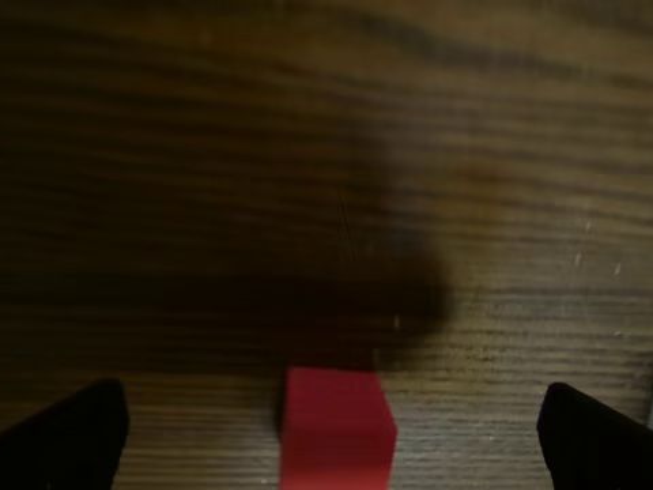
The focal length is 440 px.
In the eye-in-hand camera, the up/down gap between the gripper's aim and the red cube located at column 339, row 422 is 1 cm down.
